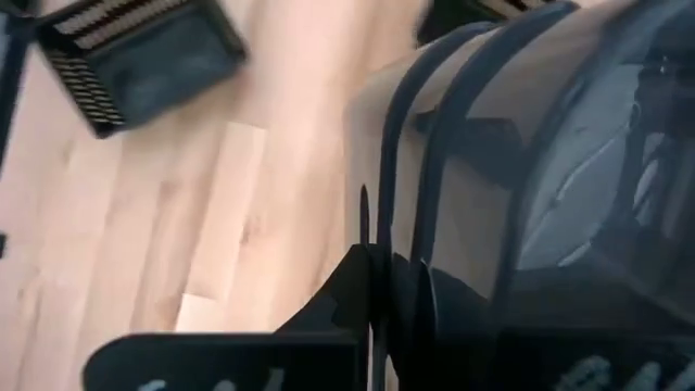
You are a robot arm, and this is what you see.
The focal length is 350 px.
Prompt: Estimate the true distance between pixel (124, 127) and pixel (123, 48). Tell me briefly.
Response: My estimate is 0.086 m.

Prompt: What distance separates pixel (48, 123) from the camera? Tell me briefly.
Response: 0.356 m from the camera.

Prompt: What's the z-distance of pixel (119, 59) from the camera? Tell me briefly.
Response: Looks like 0.366 m.

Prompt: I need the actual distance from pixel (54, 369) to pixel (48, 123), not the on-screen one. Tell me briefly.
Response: About 0.254 m, straight-line.

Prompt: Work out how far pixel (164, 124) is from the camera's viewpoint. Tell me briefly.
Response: Close to 0.374 m.

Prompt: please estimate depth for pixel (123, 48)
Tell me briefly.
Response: 0.366 m from the camera.

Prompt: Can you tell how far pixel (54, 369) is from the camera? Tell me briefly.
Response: That's 0.363 m.

